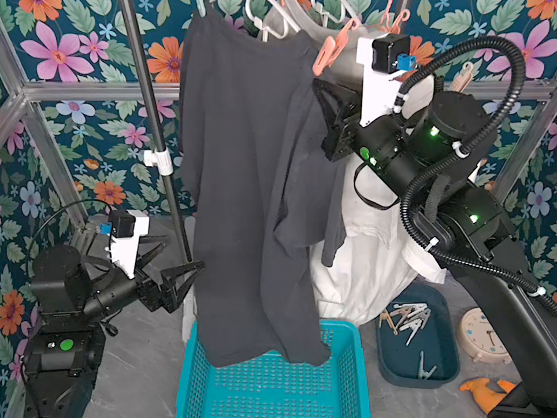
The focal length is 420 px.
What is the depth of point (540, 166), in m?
1.035
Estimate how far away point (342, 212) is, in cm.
71.4
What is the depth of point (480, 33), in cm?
87.0
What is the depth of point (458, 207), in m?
0.445
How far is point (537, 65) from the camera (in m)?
0.925
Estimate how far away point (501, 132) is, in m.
1.052
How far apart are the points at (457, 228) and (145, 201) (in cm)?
96.0
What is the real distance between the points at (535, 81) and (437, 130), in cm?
76.5
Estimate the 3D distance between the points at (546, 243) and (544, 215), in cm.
6.6
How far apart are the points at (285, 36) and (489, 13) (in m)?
0.542
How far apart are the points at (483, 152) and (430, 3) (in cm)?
60.1
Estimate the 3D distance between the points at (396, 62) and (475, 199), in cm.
16.6
